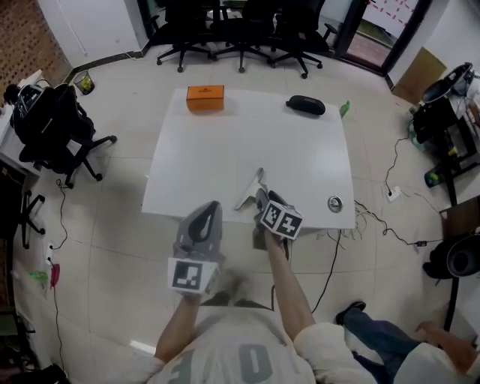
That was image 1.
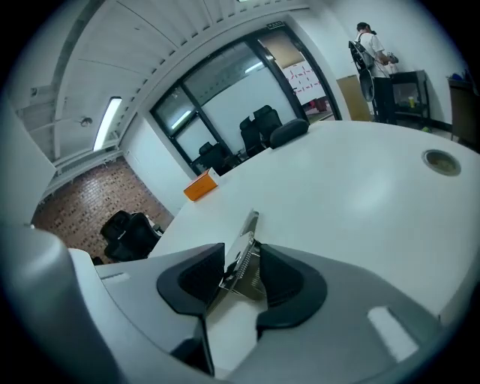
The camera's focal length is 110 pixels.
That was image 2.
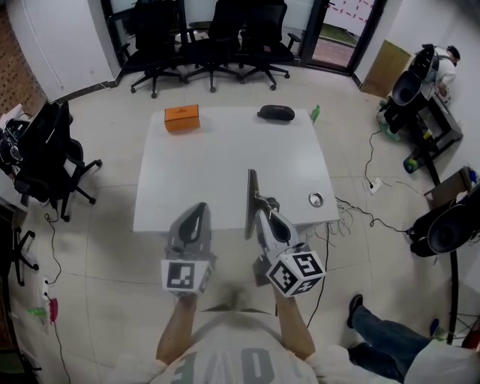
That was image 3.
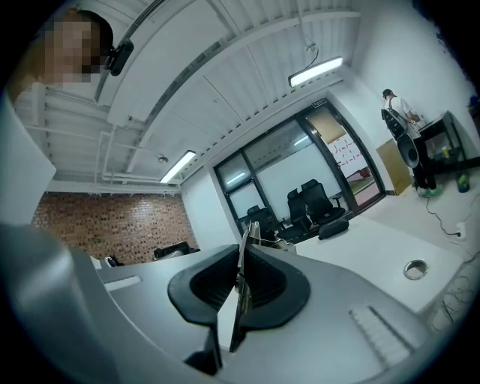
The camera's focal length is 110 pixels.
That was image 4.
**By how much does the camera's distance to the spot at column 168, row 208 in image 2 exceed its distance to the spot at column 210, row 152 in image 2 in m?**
Just about 0.60 meters.

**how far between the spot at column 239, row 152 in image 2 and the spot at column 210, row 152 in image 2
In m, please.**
That's roughly 0.60 meters.

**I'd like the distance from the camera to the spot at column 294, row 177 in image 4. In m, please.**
I'd estimate 2.30 meters.

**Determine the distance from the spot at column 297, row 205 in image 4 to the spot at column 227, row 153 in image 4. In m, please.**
approx 2.07 meters

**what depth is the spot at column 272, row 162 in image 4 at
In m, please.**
2.51 meters or so.

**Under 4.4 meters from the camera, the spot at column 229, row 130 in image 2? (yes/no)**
Yes

